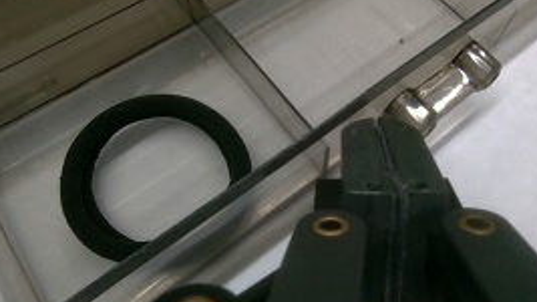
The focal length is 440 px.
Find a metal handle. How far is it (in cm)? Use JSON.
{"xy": [467, 75], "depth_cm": 11.8}
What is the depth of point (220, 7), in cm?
14.4
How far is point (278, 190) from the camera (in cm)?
10.7
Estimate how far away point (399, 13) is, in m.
0.149
